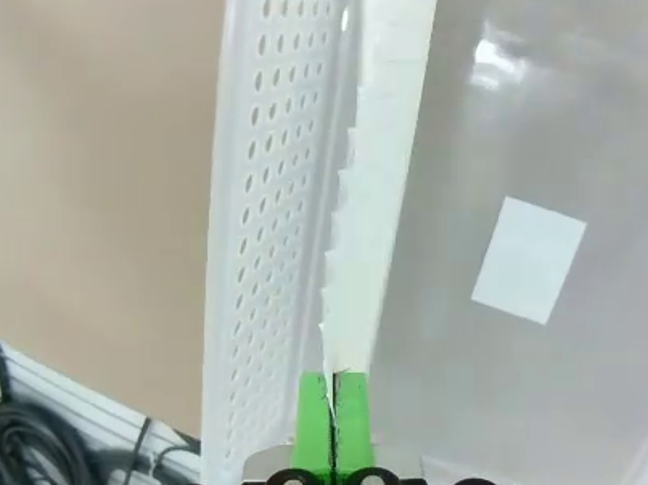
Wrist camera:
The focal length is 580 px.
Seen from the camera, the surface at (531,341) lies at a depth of twenty-five centimetres.
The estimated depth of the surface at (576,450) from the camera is twenty-six centimetres.
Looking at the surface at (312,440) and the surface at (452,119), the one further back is the surface at (452,119).
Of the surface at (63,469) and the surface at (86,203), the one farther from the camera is the surface at (63,469).
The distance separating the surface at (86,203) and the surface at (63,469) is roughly fifty-two centimetres.
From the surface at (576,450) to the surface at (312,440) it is twenty centimetres.
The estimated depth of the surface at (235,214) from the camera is nineteen centimetres.
